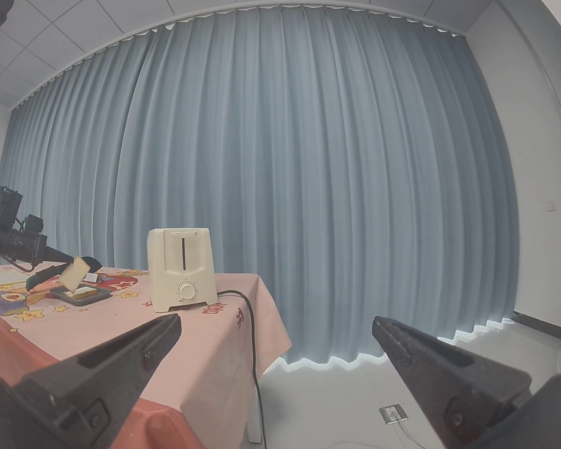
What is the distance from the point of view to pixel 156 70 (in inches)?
50.17

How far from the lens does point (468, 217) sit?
115.2 cm

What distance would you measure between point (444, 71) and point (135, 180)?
2627 millimetres

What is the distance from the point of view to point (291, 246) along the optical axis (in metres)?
1.198

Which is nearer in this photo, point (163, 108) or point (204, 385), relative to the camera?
point (204, 385)

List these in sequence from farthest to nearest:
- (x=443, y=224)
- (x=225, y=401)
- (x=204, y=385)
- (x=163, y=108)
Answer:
1. (x=163, y=108)
2. (x=443, y=224)
3. (x=225, y=401)
4. (x=204, y=385)

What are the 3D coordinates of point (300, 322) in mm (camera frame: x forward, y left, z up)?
(1208, -124, -607)

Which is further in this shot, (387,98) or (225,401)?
(387,98)

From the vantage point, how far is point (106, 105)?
50.18 inches

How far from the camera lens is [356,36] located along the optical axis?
1223 millimetres

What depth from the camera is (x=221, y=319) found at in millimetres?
333

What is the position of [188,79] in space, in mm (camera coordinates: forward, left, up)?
(1264, 696, 1091)

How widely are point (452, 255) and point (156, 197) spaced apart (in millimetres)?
2082

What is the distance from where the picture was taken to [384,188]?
1192mm

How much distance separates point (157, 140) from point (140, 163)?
207 millimetres

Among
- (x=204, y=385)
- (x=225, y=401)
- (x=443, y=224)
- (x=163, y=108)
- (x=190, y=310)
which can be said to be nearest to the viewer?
(x=204, y=385)

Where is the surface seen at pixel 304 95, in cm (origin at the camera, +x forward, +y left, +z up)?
(122.7, -16.3, 86.1)

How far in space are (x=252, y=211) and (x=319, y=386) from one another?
1.098 metres

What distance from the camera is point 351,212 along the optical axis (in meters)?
1.187

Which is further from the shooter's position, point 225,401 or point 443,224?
point 443,224

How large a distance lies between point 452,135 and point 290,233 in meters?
1.401

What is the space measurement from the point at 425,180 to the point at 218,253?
1.413 m

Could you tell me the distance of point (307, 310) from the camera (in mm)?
1210
